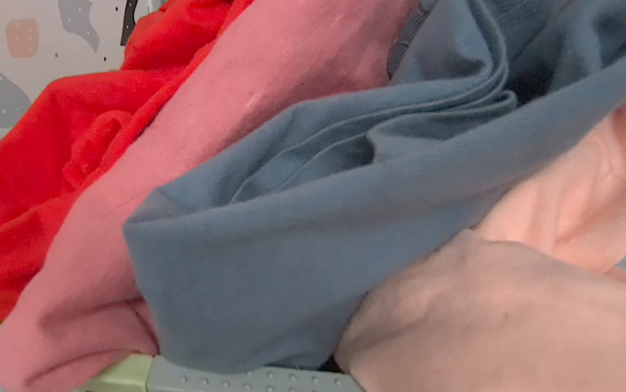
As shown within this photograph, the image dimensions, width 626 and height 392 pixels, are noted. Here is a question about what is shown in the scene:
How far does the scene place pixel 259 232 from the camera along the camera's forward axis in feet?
0.351

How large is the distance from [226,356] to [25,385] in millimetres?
55

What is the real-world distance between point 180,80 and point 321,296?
92 mm

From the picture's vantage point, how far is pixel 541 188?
0.173m

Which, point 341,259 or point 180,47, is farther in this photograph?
point 180,47

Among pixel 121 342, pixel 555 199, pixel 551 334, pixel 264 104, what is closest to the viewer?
pixel 551 334

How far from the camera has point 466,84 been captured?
146 millimetres

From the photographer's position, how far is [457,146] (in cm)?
12.0

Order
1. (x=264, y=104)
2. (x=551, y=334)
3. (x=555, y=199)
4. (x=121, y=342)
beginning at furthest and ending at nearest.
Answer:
(x=555, y=199) → (x=264, y=104) → (x=121, y=342) → (x=551, y=334)

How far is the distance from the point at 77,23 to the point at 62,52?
28 millimetres

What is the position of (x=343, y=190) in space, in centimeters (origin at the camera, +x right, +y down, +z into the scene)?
(0.5, -0.1, 10.9)

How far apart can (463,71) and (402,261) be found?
0.176 feet

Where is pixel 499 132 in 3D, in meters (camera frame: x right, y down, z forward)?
(0.039, -0.013, 0.126)

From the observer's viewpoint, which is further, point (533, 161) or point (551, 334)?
point (533, 161)

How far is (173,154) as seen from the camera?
143 millimetres

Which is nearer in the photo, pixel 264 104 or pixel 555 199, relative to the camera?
pixel 264 104

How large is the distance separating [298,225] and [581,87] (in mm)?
75

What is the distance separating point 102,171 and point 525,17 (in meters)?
0.139

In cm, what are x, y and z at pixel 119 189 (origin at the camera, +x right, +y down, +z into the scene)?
(-5.8, -0.2, 13.7)

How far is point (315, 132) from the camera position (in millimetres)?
147

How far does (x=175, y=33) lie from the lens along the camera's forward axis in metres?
0.190

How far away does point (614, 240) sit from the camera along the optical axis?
171 mm

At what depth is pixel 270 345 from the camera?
0.453 feet
